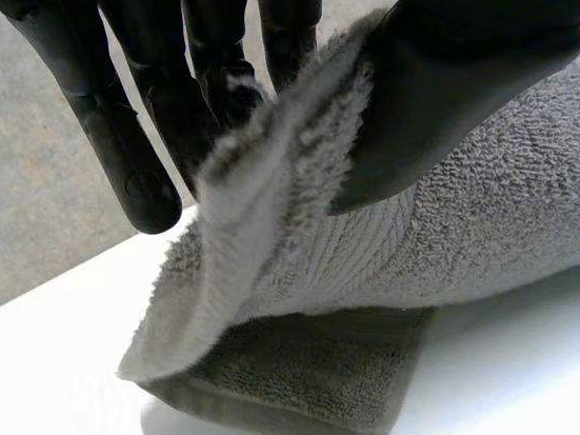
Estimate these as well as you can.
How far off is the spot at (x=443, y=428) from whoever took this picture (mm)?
approx. 279 millimetres
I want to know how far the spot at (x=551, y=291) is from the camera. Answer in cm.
approx. 36.0 centimetres
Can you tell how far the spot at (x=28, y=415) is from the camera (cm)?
approx. 37.8 centimetres
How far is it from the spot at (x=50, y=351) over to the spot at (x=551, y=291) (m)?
approx. 0.515 metres
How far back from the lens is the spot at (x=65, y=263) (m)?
approx. 0.622 metres
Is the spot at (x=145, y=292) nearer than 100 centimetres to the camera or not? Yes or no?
yes
